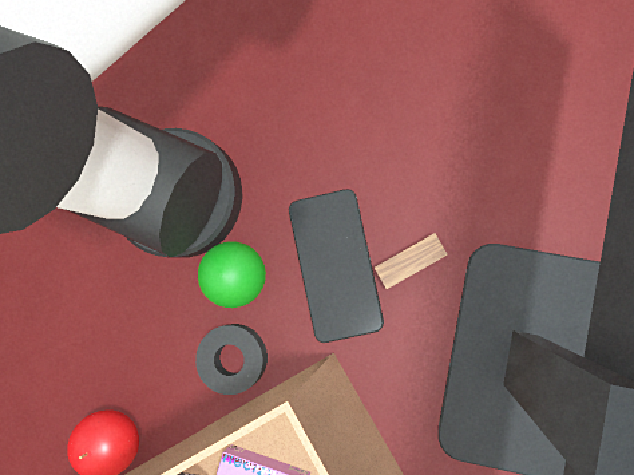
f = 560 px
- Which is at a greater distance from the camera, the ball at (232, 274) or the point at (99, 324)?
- The point at (99, 324).
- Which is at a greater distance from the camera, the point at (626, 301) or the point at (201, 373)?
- The point at (201, 373).
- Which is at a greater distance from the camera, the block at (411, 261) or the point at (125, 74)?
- The point at (125, 74).
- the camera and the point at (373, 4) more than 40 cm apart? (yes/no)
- Yes.
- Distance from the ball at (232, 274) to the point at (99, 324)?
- 18.8 cm.
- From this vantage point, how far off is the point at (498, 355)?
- 53.8 cm.
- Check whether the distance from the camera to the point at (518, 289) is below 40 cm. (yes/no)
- No.
